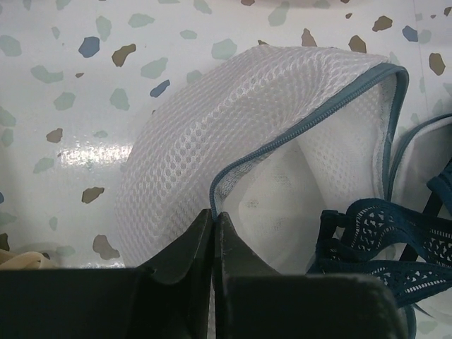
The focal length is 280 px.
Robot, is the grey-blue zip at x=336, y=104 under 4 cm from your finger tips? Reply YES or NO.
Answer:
NO
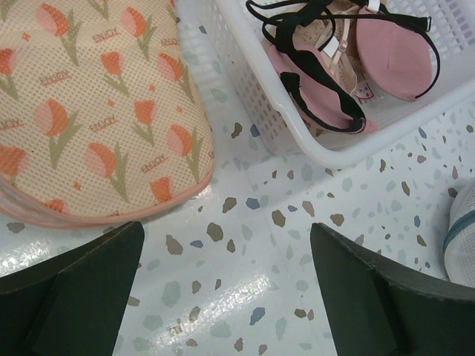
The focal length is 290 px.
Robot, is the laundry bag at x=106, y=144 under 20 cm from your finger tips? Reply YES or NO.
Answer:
YES
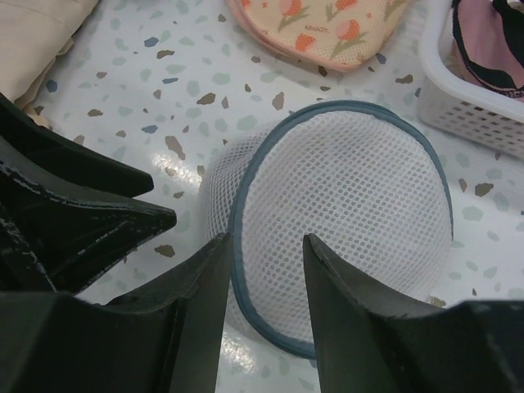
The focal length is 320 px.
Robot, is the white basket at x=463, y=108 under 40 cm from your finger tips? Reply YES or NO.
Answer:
YES
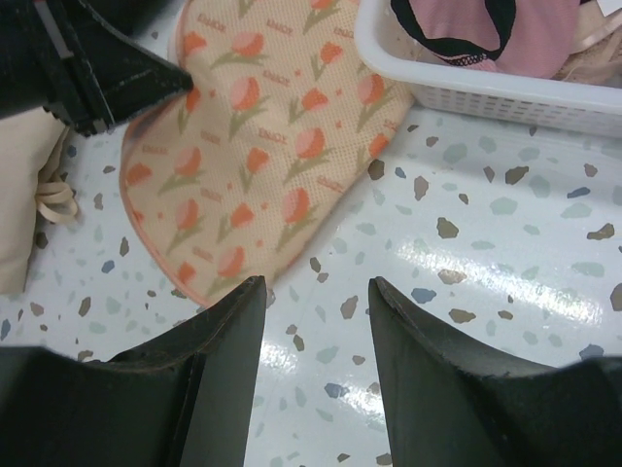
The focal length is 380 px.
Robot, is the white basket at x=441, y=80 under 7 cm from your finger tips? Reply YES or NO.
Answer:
NO
